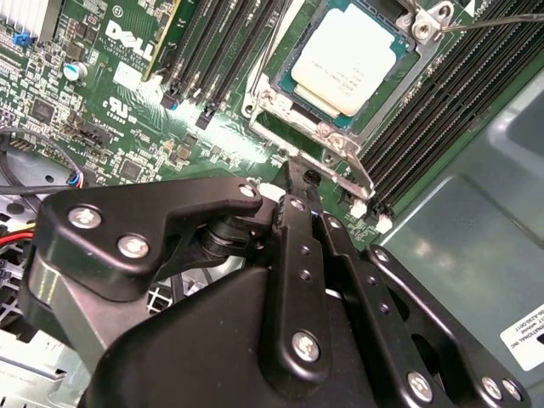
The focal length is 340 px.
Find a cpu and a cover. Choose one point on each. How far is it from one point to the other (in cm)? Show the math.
Cpu: at (349, 56), depth ~ 16.9 cm
Cover: at (327, 136), depth ~ 19.4 cm
Gap across the image ~ 3.6 cm
Depth gap = 19.4 - 16.9 = 2.5 cm
Straight-line distance = sqrt(gap across the image**2 + depth gap**2) = sqrt(3.6**2 + 2.5**2) = 4.4 cm
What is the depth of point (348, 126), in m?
0.190
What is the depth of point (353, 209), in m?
0.204
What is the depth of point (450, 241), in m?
0.177
